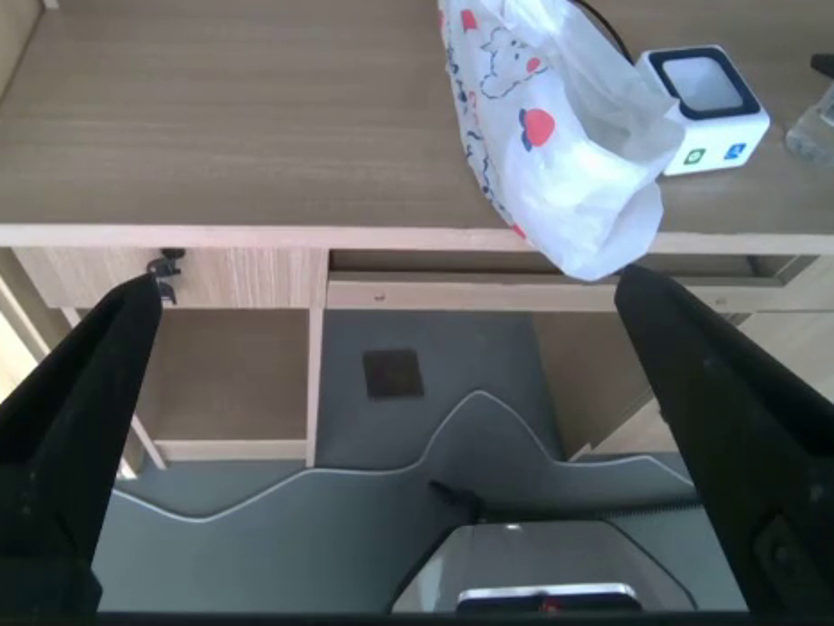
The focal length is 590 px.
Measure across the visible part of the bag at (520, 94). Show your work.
Physical size: about 26.1 cm
Endpoints: (440, 19), (657, 224)
Size in pixels = sqrt((657 - 440)^2 + (224 - 19)^2) = 299 px
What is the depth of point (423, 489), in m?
1.068
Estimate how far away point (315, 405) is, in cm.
84.3
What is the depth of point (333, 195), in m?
0.516
